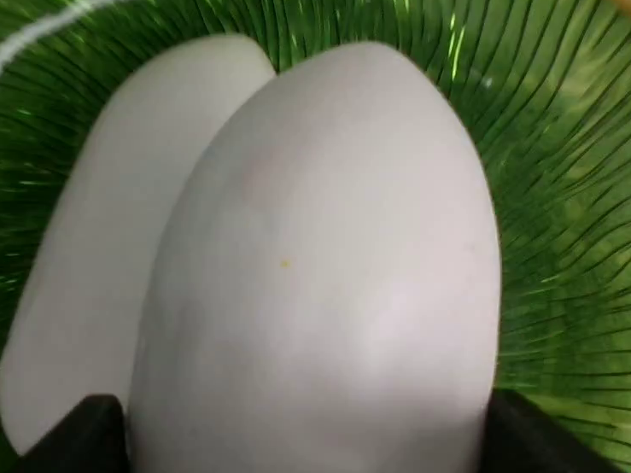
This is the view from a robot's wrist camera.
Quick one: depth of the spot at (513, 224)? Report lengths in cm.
around 19.7 cm
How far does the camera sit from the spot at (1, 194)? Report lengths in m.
around 0.230 m
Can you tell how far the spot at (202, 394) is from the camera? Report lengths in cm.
around 10.2 cm
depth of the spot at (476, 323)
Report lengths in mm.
around 110 mm
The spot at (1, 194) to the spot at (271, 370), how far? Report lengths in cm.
around 16.2 cm
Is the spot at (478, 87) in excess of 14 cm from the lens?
yep
